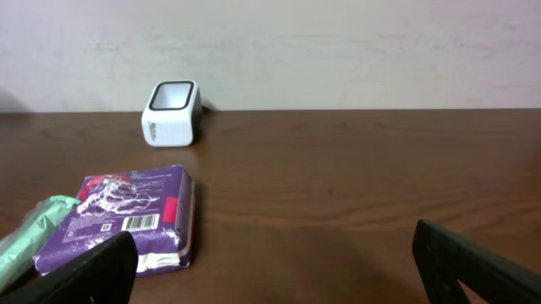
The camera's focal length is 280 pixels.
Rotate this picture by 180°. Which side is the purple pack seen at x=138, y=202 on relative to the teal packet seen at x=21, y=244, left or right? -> left
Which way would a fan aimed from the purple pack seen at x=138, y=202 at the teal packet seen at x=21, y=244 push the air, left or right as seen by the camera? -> left
